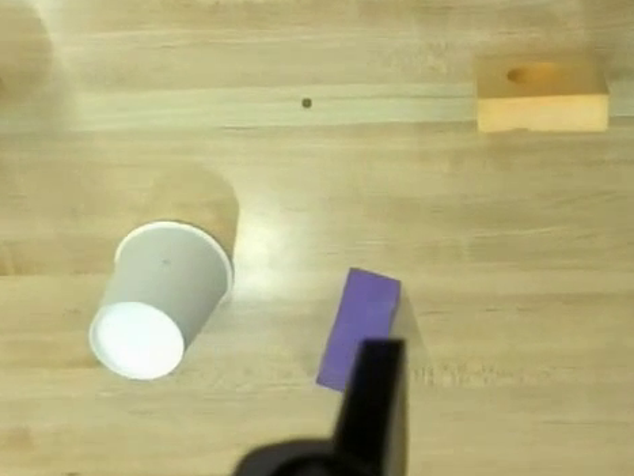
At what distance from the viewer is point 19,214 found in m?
0.735

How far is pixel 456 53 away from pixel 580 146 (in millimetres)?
103

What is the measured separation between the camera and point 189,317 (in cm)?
64.7

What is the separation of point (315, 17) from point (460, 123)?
113 mm

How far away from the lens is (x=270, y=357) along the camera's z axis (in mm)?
758

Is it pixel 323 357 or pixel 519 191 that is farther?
pixel 323 357

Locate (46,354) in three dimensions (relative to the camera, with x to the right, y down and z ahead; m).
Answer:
(-0.197, 0.088, 0.791)

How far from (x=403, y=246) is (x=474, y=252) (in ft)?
0.163

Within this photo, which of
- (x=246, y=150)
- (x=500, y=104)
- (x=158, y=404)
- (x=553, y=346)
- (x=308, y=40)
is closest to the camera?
(x=500, y=104)

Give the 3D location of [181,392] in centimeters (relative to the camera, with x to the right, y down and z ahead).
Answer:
(-10.0, 11.8, 78.5)

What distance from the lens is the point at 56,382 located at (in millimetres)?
803

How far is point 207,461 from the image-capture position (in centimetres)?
81.3

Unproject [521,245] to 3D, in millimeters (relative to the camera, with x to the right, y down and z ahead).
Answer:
(143, 5, 684)

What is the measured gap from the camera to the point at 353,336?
70.5 centimetres

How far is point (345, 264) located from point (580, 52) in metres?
0.221

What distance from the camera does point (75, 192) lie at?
2.355ft

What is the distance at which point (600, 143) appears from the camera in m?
0.639

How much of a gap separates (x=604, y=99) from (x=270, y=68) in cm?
21.6

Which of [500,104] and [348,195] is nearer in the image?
[500,104]

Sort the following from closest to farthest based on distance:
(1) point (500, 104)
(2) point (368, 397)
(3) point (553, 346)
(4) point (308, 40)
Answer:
(2) point (368, 397), (1) point (500, 104), (4) point (308, 40), (3) point (553, 346)

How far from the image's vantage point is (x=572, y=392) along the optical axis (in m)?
0.738

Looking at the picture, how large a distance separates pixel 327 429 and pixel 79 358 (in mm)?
192

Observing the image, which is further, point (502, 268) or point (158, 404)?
point (158, 404)
